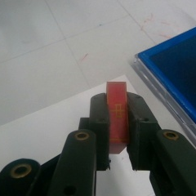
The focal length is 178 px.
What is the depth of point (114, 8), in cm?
24.4
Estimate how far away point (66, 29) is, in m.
0.230
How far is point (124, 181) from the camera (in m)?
0.137
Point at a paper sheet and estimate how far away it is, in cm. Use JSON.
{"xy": [45, 122], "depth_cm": 16.8}
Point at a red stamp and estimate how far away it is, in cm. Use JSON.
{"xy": [117, 117], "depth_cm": 9.0}
